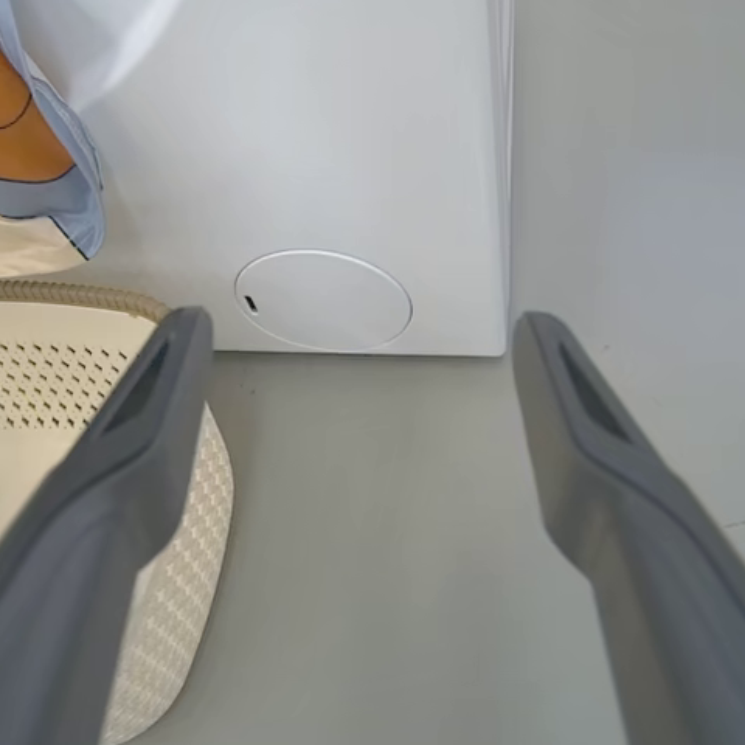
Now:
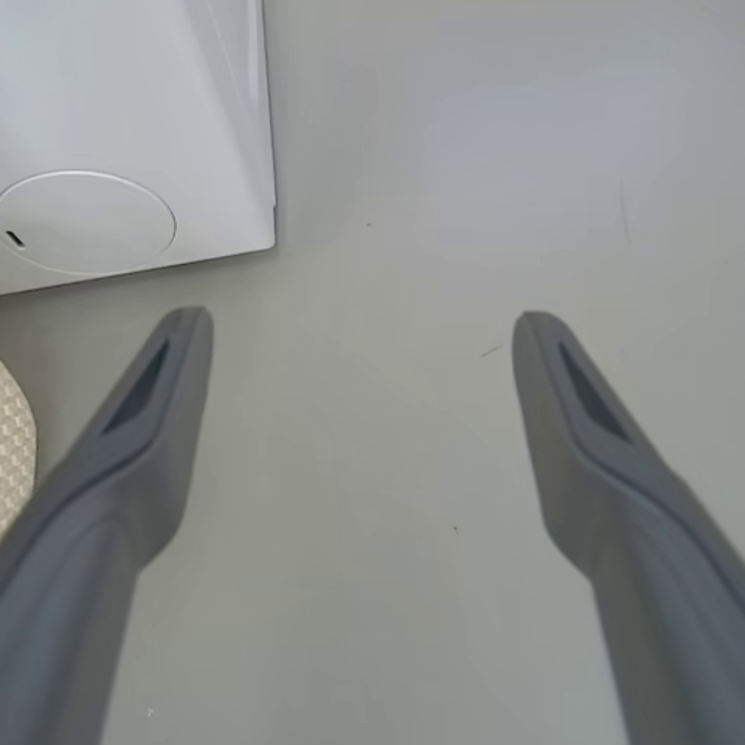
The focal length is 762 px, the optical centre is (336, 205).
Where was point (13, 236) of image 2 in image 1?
[250, 302]
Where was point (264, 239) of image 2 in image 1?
[498, 345]
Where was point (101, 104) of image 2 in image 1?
[375, 194]
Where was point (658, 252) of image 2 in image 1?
out of view
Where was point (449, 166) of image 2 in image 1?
[710, 305]
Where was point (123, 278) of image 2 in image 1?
[338, 359]
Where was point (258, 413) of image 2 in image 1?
[469, 544]
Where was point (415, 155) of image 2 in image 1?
[670, 285]
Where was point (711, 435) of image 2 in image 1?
out of view
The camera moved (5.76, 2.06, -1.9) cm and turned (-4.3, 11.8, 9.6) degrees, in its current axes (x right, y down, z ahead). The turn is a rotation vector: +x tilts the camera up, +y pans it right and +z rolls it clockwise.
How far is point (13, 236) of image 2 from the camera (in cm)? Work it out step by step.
Match in image 1: (250, 302)
Lens distortion: small
Without the rotation = (250, 302) rotated by (4.3, -11.8, -9.6) degrees = (100, 274)
Shift in x = 100 - 13 = 87 px
Pixels from centre = 100 - 336 = -236 px
Depth = (focal length * move right - pixels from centre * move ahead) / shift = (762 * 5.76 - (-236) * (-1.9)) / 87 = (4389.12 - 448.4) / 87 = 3940.72 / 87 = 45.3 cm
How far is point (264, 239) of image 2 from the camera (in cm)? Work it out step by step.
Match in image 1: (498, 345)
Lens distortion: small
Without the rotation = (498, 345) rotated by (4.3, -11.8, -9.6) degrees = (354, 269)
Shift in x = 354 - 264 = 90 px
Pixels from centre = 354 - 336 = 18 px
Depth = (focal length * move right - pixels from centre * move ahead) / shift = (762 * 5.76 - 18 * (-1.9)) / 90 = (4389.12 - (-34.2)) / 90 = 4423.32 / 90 = 49.1 cm
